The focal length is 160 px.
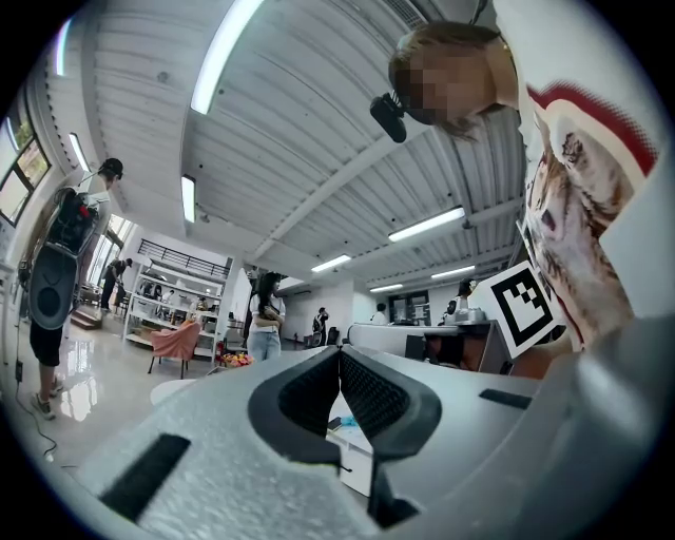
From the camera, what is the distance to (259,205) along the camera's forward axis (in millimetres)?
2498

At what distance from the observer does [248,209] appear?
2.579 meters

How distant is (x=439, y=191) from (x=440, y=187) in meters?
0.082

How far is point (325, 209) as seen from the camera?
2597 millimetres

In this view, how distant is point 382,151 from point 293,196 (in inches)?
57.85

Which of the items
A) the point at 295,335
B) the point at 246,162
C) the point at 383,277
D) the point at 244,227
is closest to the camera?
the point at 246,162

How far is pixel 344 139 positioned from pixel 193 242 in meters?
4.320

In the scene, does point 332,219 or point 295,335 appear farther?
point 295,335

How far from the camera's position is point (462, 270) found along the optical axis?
3.610 m

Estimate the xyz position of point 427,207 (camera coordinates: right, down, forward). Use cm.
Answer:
(148.1, -104.0, 234.9)

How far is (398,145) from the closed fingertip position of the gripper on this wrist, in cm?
199.7

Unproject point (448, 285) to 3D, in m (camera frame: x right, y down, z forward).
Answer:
(4.037, 0.580, 5.145)

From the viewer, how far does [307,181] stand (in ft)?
6.805

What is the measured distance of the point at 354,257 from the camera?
13.731 ft

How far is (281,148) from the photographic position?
157.5 centimetres

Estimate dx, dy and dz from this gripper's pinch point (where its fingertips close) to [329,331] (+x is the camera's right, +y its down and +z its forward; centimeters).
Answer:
(-32.5, 212.9, 523.5)

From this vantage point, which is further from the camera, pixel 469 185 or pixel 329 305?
pixel 329 305

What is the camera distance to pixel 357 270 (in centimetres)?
501.6

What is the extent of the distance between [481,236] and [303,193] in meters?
3.935

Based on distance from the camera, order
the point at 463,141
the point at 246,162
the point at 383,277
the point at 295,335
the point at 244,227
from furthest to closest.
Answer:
the point at 295,335, the point at 383,277, the point at 244,227, the point at 246,162, the point at 463,141

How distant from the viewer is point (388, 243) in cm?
345.3

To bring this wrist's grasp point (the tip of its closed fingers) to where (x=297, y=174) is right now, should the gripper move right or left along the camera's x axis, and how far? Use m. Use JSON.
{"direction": "left", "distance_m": 0.565}

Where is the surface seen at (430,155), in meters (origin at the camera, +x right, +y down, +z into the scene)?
(1.127, -1.398, 1.538)

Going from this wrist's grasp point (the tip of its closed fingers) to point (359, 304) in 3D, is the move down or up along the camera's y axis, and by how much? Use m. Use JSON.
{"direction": "down", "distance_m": 1.152}

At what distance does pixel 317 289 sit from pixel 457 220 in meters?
5.102

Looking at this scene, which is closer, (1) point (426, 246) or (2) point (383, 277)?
(1) point (426, 246)

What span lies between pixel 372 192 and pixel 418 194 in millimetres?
700
